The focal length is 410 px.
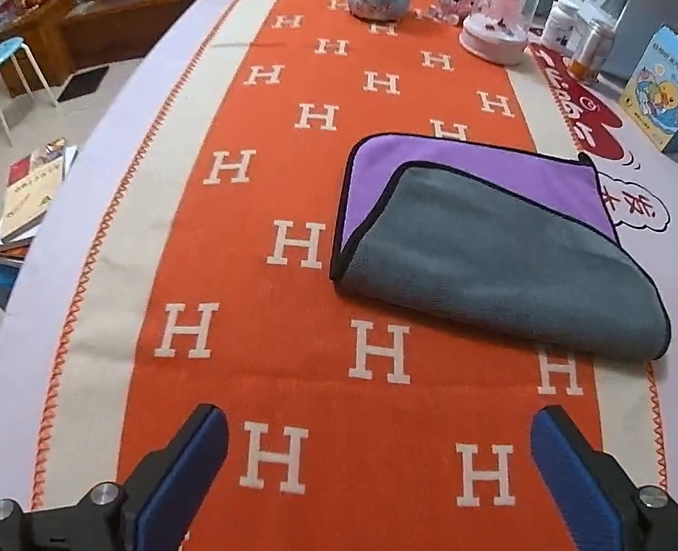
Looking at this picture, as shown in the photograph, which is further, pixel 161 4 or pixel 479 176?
pixel 161 4

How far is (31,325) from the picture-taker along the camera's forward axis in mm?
296

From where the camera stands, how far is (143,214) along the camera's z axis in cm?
35.9

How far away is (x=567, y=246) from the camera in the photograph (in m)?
0.34

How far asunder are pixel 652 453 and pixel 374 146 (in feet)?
1.30

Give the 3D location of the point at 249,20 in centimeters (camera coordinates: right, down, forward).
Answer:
(-15.6, -42.0, 57.2)

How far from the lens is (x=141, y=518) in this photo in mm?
64

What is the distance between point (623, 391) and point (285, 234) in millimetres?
326

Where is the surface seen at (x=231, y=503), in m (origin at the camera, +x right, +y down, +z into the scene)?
(-0.076, 0.151, 0.238)

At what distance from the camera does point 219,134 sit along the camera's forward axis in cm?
41.7

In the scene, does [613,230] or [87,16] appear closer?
[613,230]

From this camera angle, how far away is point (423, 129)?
17.01 inches

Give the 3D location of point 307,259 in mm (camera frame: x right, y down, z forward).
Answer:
(-26, -13, 338)

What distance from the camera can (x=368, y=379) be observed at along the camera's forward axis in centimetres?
28.7

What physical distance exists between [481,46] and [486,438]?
53.9 centimetres

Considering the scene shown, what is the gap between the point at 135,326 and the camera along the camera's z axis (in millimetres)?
301

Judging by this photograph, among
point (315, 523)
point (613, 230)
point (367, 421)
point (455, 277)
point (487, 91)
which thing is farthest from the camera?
point (487, 91)

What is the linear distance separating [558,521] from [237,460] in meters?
0.24

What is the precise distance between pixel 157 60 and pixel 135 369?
1.536 feet

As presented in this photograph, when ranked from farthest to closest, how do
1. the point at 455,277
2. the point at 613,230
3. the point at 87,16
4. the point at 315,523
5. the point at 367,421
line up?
1. the point at 87,16
2. the point at 613,230
3. the point at 455,277
4. the point at 367,421
5. the point at 315,523

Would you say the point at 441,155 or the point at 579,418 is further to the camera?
the point at 441,155

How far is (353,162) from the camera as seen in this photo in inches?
15.34

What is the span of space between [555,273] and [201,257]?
304 mm
